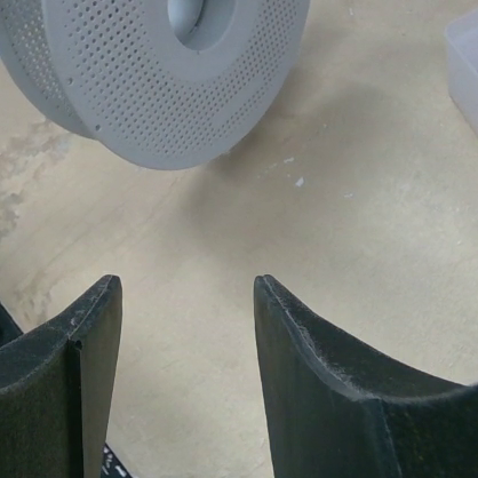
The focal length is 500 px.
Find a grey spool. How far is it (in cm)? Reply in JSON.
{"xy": [148, 38], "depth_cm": 24.9}
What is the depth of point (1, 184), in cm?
52.8
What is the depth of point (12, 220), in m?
0.50
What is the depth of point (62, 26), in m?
0.22
